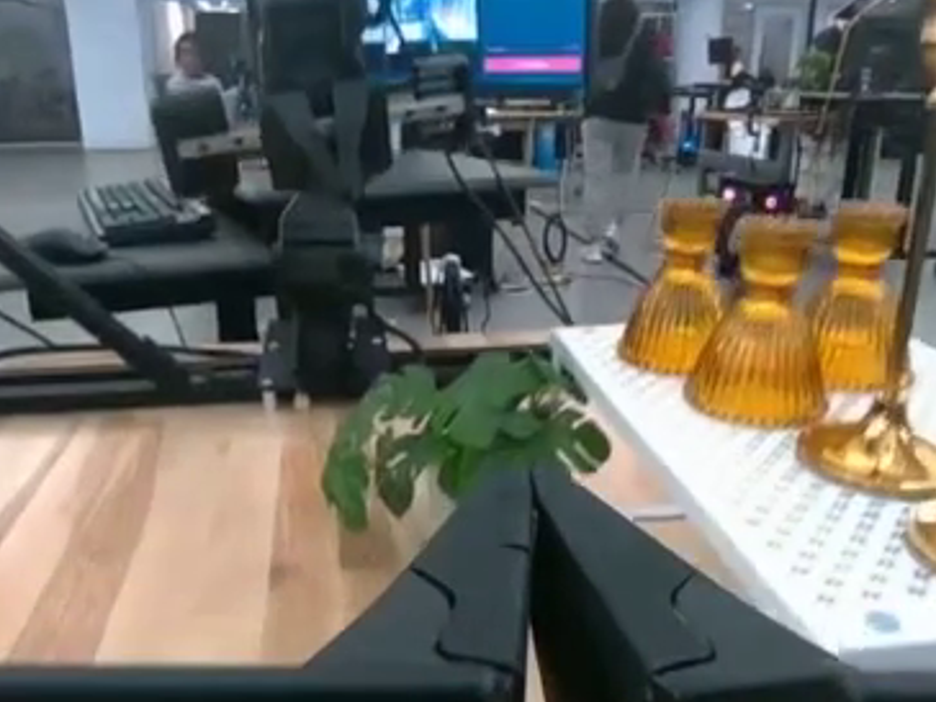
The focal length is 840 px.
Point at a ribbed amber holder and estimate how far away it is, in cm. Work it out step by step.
Pixel: (680, 304)
Opposite edges: (658, 370), (710, 200)
Size in pixels = √((710 - 658)² + (370 - 200)²) = 178 px
Actual size ≈ 9.7 cm
Depth = focal length × actual size / size in pixels = 840 × 9.7 / 178 = 45.8 cm
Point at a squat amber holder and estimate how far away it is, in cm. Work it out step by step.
Pixel: (855, 309)
Opposite edges: (845, 388), (865, 204)
Size in pixels = √((865 - 845)² + (388 - 204)²) = 185 px
Actual size ≈ 9.6 cm
Depth = focal length × actual size / size in pixels = 840 × 9.6 / 185 = 43.6 cm
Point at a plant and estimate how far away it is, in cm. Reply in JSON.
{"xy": [502, 420], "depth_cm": 44.3}
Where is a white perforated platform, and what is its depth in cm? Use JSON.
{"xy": [803, 536], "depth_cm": 30.1}
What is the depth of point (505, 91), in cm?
109.5
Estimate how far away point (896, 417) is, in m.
0.35
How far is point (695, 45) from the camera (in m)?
4.64
